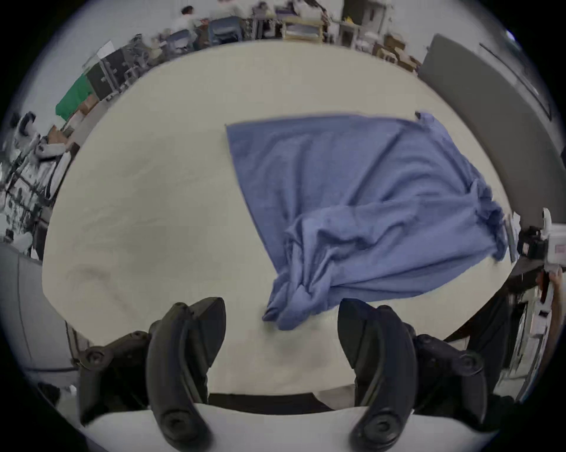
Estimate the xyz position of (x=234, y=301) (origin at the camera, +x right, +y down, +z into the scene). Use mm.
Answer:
(-55, 84, 171)

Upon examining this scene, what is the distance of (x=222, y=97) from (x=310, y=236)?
363 mm

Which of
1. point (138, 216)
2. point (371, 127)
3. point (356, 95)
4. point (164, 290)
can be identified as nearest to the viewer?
point (164, 290)

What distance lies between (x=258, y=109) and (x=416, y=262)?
0.370 meters

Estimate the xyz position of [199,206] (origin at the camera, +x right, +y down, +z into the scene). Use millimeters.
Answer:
(-109, -27, 200)

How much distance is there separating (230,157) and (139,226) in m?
0.172

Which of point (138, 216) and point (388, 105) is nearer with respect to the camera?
point (138, 216)

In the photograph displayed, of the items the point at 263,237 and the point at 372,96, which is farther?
the point at 372,96

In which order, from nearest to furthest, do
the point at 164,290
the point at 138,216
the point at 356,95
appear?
1. the point at 164,290
2. the point at 138,216
3. the point at 356,95

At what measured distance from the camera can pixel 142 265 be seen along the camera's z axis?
172 millimetres

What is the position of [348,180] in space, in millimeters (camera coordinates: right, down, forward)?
(92, -66, 219)

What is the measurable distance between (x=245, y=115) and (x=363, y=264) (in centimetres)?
31.1

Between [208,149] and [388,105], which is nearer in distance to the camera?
[208,149]

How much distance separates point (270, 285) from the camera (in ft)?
0.584

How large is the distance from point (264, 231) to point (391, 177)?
0.693 feet

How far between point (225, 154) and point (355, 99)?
337 millimetres

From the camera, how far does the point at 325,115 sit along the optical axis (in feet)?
0.875

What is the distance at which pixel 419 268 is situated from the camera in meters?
0.185

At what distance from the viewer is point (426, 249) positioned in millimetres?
189

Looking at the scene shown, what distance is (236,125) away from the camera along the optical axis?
0.819 feet

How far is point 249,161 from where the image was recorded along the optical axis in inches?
8.91

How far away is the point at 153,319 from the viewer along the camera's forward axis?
153mm

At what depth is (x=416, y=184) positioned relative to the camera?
22.5 cm
